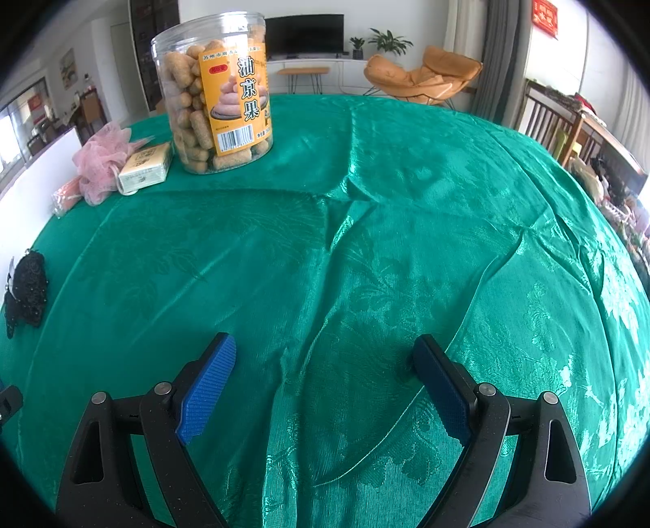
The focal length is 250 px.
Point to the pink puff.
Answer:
[101,162]

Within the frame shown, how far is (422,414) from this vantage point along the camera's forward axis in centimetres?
9.3

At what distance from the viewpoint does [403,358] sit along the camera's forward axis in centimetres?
11.1

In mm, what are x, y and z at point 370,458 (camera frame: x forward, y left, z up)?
(82, -21, -80)

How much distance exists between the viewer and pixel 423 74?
1.380 meters

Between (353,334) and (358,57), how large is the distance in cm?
289.0

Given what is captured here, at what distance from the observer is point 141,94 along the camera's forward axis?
92.40 inches

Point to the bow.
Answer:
(27, 288)

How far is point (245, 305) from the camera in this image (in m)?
0.129

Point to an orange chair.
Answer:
(422, 76)

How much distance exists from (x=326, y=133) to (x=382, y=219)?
16.0cm

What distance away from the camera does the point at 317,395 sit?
3.99 inches

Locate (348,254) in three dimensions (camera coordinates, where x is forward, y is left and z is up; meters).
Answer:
(0.150, -0.016, 0.009)

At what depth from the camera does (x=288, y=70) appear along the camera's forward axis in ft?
6.201

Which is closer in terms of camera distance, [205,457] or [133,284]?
[205,457]

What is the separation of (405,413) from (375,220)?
123 millimetres

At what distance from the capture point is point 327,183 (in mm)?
195

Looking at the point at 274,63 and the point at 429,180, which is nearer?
the point at 429,180

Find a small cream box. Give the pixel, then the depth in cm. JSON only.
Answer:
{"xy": [146, 168], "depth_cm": 19.6}

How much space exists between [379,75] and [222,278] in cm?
186.9
